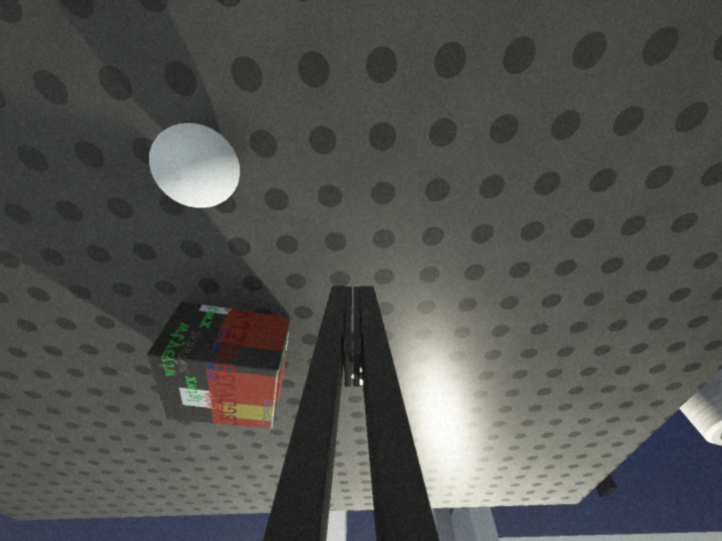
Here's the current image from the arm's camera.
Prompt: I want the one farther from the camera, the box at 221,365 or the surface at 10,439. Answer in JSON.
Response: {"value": "surface at 10,439"}

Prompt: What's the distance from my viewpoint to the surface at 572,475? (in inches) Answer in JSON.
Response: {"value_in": 17.9}

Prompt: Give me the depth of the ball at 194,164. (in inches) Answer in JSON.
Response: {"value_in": 5.5}

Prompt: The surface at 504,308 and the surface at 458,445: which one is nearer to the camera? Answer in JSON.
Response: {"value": "surface at 504,308"}

